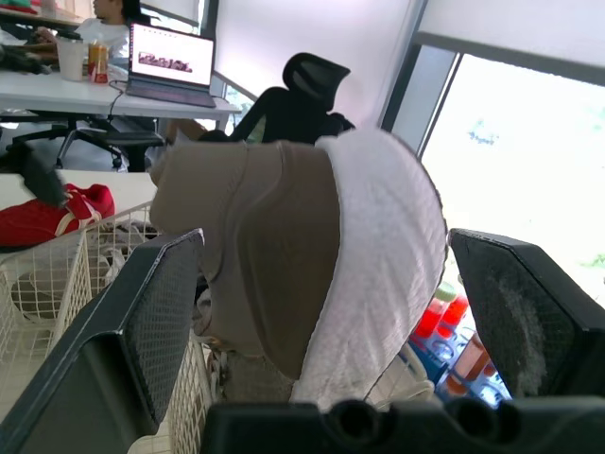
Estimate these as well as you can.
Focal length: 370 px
Query: How far away does the surface at column 143, row 250 sit from the point where this was shot?
Result: 7.9 cm
Query: Let me know how far beyond the surface at column 368, row 364 the surface at column 321, row 65 sits along the viewing direction.
Result: 105.5 cm
Query: What's the distance from my viewpoint to the surface at column 550, row 266?
Result: 7.4 cm
Query: Give me the direct distance from the surface at column 498, row 22 to the surface at column 368, row 364.
Result: 102.7 cm
